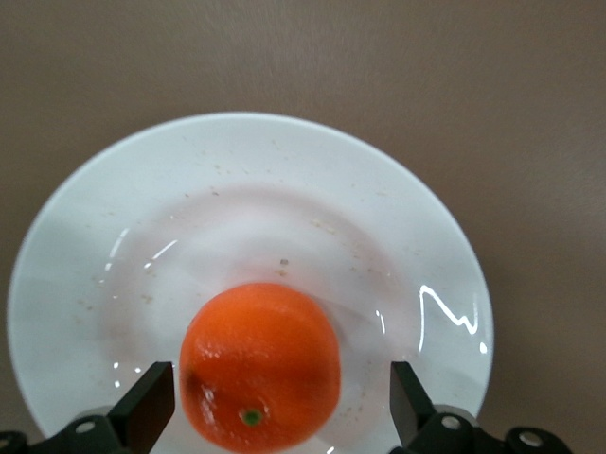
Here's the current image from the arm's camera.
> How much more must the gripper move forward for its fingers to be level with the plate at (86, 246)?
Along where the gripper points, the separation between its tips and the plate at (86, 246) is 1.2 centimeters.
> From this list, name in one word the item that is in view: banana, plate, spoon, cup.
Plate
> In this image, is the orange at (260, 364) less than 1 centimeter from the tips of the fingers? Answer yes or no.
No.
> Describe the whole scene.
A round orange fruit with a green stem spot sits on a shiny white plate scattered with small crumbs. The plate rests on a plain brown surface, and the two dark jaws of a gripper reach in from the bottom edge.
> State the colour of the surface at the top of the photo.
Brown
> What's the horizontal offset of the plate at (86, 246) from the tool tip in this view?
Measured sideways from the fingers, the position of the plate at (86, 246) is 9.3 centimeters left.
